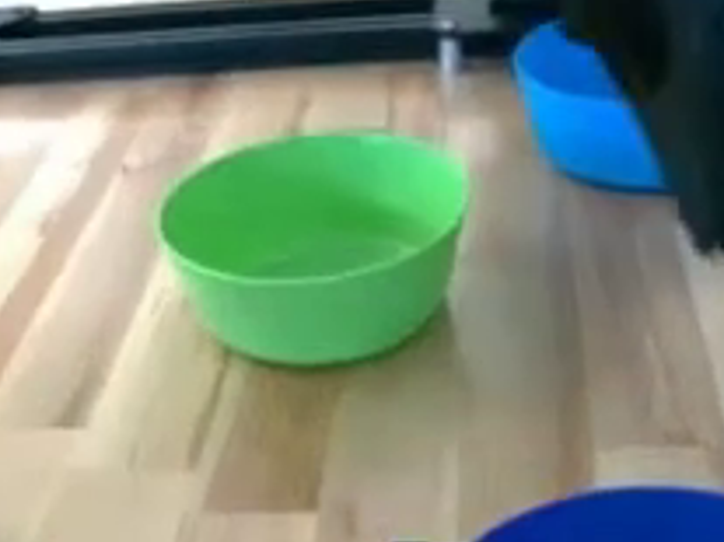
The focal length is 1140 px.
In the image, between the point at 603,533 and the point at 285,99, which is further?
the point at 285,99

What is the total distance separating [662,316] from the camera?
0.442 meters

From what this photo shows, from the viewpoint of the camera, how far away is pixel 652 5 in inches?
10.36

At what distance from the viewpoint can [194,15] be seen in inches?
29.62

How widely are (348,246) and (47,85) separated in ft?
0.993

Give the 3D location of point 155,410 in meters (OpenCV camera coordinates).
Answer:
(-0.077, 0.053, 0.422)

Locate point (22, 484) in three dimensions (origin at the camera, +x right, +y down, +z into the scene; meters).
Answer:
(-0.120, 0.075, 0.393)

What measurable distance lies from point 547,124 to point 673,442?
0.655ft

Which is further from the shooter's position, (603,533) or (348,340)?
(348,340)

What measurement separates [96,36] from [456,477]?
1.535ft

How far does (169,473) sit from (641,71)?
214 millimetres

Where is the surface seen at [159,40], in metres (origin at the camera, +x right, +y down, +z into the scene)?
(-0.124, -0.139, 0.714)

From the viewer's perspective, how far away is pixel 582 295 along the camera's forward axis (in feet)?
1.515

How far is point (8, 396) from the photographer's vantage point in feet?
1.443

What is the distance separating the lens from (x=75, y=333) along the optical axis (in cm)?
47.2

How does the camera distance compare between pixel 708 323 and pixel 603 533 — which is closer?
pixel 603 533

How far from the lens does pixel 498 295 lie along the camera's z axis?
0.465 m

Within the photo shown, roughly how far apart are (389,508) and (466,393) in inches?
2.54

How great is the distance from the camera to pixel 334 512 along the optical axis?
0.366 meters

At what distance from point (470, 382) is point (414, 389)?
0.021 m

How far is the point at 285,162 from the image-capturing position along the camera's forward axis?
498 millimetres

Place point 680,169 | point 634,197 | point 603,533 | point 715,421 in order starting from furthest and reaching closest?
point 634,197, point 715,421, point 603,533, point 680,169

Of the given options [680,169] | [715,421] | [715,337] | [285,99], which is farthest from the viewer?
[285,99]
